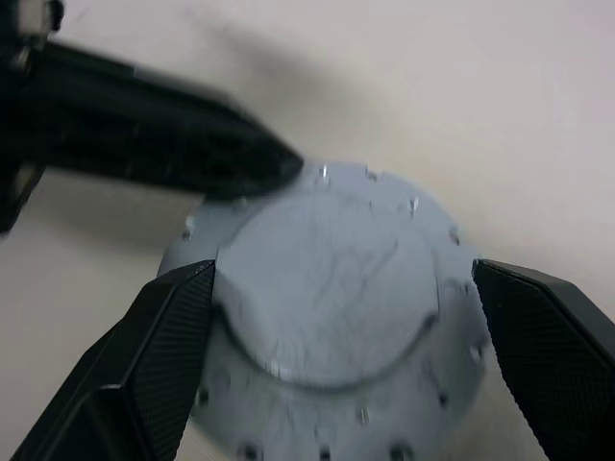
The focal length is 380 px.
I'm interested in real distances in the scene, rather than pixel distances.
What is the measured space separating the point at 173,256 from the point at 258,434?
0.049 metres

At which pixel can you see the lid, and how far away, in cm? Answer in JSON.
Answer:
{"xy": [332, 288], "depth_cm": 9.9}

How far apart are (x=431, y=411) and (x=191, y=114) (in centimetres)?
9.2

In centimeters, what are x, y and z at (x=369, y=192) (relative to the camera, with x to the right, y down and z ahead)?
(2.0, -1.2, 11.6)

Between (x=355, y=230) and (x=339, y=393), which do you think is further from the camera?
(x=355, y=230)

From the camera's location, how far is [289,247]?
0.107 meters

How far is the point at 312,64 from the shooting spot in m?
0.183

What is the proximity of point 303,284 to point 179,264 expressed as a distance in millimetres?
33

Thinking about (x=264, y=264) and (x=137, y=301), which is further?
(x=264, y=264)

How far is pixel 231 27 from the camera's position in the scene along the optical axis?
19.3 centimetres

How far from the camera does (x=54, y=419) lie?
5.3 centimetres

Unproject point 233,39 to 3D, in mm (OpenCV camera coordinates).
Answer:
(-36, -98, 189)

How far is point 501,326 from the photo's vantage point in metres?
0.082

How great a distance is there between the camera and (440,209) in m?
0.109

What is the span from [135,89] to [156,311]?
0.057 metres

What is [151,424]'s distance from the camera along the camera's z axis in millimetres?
61

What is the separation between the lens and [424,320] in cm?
9.2
